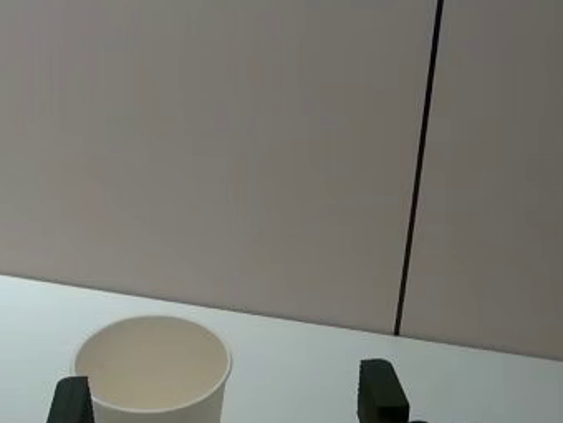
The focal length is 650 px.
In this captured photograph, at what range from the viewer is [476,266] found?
544 millimetres

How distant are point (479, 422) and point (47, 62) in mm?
449

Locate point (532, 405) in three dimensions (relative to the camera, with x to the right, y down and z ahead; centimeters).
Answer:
(19.1, 14.9, 52.6)

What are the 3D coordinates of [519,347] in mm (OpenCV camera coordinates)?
(196, 113, 567)

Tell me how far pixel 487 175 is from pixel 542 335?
148 mm

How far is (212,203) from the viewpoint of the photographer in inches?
22.30

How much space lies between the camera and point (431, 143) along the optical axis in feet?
1.670

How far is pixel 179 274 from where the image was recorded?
603mm

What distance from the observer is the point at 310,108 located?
51.6cm

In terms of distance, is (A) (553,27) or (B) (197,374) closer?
(B) (197,374)

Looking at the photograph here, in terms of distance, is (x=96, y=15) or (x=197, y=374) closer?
(x=197, y=374)

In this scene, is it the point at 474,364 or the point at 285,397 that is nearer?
the point at 285,397

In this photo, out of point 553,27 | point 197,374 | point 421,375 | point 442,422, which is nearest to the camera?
point 197,374

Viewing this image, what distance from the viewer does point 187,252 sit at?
59.2 centimetres

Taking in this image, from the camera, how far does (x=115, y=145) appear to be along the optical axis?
0.560 m

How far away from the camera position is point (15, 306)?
596 millimetres

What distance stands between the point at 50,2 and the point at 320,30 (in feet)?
0.729

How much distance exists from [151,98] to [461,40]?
9.62 inches

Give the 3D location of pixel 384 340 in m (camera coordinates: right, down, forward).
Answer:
(0.088, 0.111, 0.577)

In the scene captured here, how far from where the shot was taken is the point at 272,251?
0.575 m

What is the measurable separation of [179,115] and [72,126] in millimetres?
102

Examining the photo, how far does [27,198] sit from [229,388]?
0.869ft

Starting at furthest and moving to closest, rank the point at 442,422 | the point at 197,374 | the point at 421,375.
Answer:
the point at 421,375
the point at 442,422
the point at 197,374
